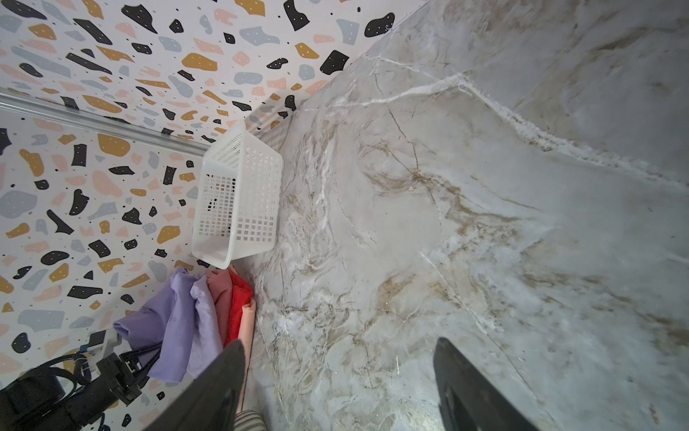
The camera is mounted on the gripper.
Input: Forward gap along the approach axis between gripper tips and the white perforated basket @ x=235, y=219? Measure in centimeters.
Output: Looks like 30.5 cm.
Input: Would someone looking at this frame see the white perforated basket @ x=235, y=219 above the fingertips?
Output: Yes.
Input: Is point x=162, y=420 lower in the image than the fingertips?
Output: Yes.
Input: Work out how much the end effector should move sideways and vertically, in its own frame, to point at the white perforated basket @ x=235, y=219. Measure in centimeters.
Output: You'd move 17.3 cm left and 10.7 cm down.
